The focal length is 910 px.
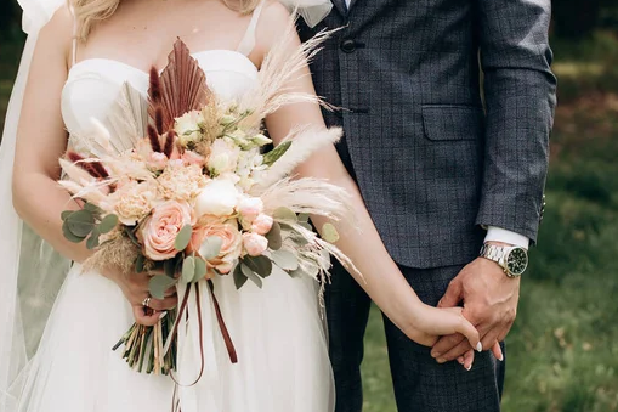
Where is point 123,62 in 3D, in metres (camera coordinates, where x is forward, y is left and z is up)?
(2.54, 0.52, 0.40)

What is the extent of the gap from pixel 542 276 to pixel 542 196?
2882 mm

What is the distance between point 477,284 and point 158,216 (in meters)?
0.92

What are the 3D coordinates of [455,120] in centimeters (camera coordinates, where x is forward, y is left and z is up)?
(262, -42, 25)

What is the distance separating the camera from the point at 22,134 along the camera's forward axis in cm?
255

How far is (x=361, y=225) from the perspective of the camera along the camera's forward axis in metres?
2.57

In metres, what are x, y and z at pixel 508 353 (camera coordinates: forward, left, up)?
(4.49, -0.99, -0.73)

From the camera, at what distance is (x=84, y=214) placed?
85.2 inches

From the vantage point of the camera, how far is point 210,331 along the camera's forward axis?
235 centimetres

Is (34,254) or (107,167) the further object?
(34,254)

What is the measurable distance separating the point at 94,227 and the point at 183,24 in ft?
2.49

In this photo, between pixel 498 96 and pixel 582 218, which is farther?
pixel 582 218

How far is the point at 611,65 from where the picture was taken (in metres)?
10.8

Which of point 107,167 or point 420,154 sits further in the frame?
point 420,154

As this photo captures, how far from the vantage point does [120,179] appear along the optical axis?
2.13 metres

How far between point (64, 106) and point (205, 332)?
2.42 ft

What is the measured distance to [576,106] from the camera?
937 centimetres

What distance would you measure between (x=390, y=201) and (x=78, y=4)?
1.06 m

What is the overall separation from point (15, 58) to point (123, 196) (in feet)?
34.6

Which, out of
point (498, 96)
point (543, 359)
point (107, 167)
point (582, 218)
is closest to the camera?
point (107, 167)

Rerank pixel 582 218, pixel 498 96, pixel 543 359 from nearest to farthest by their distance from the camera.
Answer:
pixel 498 96 → pixel 543 359 → pixel 582 218

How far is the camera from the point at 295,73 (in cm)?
249

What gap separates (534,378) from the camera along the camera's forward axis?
4.22m
